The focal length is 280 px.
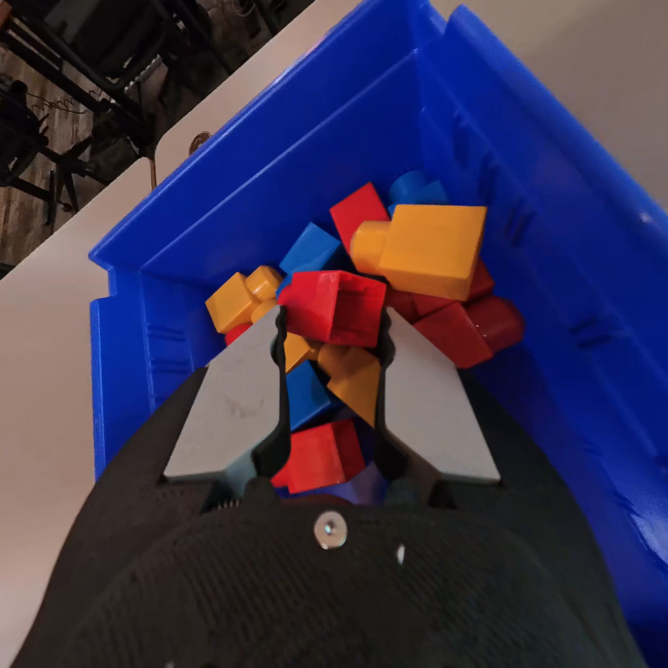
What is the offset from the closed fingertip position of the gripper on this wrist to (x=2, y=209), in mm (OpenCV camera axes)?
(-3499, -1297, 2804)

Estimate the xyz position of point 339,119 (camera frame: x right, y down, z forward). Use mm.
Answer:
(3, -108, 141)

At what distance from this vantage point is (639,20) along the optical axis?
0.157 m

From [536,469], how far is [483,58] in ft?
0.387

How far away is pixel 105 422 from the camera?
0.138m

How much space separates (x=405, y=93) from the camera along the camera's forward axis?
138 mm

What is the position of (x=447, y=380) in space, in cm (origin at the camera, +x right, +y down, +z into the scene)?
(3.6, 1.5, 8.8)

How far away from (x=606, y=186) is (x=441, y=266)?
0.053 meters

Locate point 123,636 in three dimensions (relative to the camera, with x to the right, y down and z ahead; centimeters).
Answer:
(-2.9, 4.2, 3.9)

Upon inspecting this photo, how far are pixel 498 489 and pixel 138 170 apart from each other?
19.12 inches

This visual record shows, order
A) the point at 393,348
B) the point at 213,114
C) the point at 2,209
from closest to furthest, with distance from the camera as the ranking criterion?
the point at 393,348 → the point at 213,114 → the point at 2,209

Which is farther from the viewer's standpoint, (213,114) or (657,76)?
(213,114)

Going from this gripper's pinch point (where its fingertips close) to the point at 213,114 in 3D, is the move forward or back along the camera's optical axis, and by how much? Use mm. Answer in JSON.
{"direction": "forward", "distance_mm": 164}

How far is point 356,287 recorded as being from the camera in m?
0.128

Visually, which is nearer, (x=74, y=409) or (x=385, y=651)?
(x=385, y=651)

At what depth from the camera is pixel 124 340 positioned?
0.161m

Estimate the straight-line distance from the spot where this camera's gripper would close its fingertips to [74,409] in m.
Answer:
0.368

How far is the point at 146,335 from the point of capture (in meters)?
0.172

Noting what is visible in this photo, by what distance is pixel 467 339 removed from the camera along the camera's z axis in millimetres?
135

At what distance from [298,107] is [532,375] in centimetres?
17.8

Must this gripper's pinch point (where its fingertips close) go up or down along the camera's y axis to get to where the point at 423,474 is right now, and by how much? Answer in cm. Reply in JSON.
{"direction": "down", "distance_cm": 4.7}

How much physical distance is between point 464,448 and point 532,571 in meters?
0.025

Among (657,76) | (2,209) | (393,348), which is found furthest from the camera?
(2,209)

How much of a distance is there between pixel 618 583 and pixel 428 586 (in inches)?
6.04

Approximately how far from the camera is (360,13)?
0.110 metres

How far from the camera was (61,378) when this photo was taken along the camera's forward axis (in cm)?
35.5

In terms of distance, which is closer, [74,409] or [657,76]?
[657,76]
